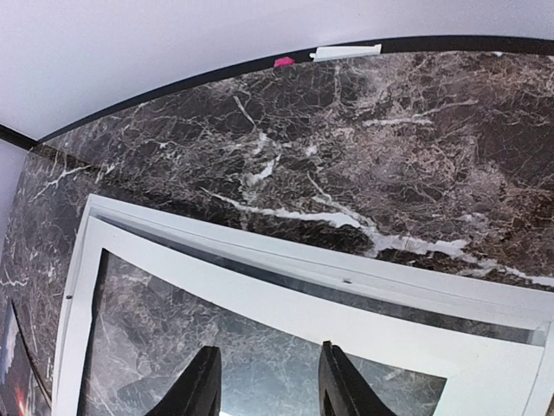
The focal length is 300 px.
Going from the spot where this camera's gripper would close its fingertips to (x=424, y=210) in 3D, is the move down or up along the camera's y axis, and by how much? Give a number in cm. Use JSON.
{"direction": "up", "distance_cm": 5.1}

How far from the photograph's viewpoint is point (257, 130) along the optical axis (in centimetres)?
23.1

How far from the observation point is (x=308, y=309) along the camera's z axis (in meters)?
0.17

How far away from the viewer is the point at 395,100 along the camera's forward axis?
18.3 centimetres

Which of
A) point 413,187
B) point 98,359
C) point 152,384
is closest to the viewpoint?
point 413,187

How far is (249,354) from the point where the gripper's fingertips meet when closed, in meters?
0.10

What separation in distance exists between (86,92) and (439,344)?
50.6cm

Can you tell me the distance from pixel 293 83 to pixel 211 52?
0.11 m

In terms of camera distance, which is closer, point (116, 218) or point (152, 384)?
point (152, 384)

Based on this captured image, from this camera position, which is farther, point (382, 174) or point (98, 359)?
point (98, 359)

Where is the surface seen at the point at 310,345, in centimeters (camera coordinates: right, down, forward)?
(2.5, 8.3, 16.7)

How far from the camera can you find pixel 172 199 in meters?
0.26

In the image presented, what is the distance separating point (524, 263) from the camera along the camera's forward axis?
121mm

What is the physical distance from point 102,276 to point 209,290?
0.15 metres

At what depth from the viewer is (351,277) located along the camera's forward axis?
15.5 centimetres

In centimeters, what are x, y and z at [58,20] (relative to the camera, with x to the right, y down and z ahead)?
(-23.1, -20.6, 22.3)

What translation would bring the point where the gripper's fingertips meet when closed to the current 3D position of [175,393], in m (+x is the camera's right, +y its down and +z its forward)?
(-0.024, -0.005, -0.030)

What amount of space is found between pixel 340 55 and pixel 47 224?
48.2cm

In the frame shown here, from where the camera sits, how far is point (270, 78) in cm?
24.0

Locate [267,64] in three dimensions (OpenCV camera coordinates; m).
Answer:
(-0.002, -0.136, 0.259)

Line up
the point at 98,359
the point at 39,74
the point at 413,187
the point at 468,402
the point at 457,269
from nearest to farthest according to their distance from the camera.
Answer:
the point at 468,402 → the point at 457,269 → the point at 413,187 → the point at 98,359 → the point at 39,74

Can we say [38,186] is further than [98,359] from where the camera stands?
Yes

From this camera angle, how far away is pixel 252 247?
18.7cm

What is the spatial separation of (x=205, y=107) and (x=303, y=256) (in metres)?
0.18

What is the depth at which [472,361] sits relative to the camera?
11.2 cm

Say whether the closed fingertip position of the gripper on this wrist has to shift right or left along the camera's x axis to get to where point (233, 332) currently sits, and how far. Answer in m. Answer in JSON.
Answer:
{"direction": "left", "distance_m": 0.025}

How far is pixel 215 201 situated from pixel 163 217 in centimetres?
4.7
